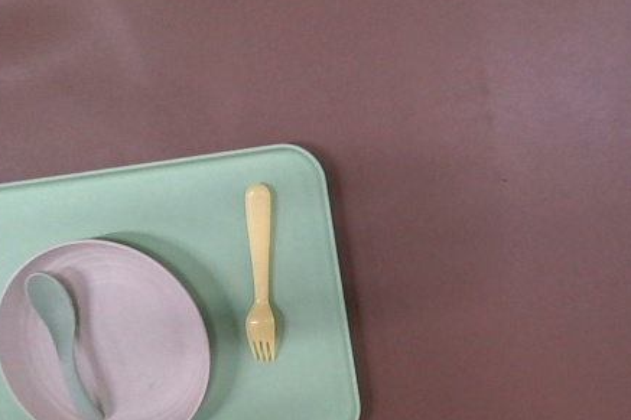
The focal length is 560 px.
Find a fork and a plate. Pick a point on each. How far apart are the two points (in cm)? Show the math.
Fork: at (260, 321), depth ≈ 49.0 cm
Plate: at (142, 339), depth ≈ 50.6 cm
Difference across the image ≈ 11.4 cm
Depth difference = 50.6 − 49.0 = 1.6 cm
Distance = √(difference across the image² + depth difference²) = √(11.4² + 1.6²) = 11.5 cm
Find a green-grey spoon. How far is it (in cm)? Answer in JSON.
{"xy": [49, 296], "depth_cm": 50.1}
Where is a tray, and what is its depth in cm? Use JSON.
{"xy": [173, 210], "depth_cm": 48.3}
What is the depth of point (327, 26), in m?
0.445
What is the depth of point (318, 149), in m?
0.464
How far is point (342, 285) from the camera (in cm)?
48.4
